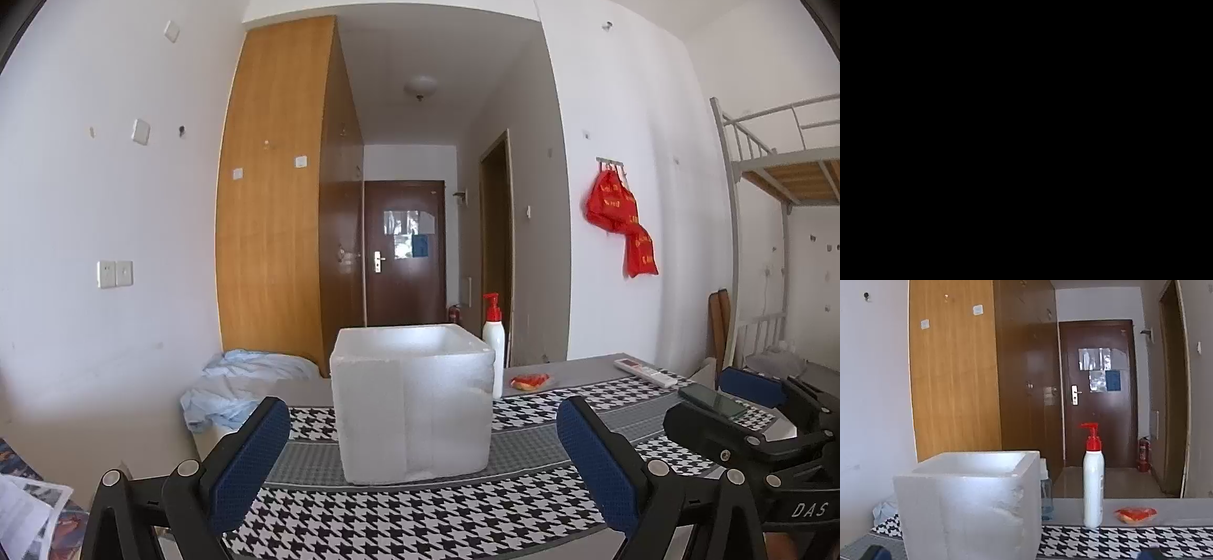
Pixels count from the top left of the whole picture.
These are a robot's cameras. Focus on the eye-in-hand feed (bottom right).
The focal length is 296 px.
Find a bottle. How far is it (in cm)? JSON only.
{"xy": [1093, 490], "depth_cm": 53.0}
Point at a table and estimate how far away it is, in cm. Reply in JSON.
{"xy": [1196, 517], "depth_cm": 53.0}
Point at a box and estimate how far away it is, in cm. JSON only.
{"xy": [972, 519], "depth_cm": 35.7}
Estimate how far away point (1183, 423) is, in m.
2.520
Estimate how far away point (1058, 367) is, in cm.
374.8
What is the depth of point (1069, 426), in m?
3.994
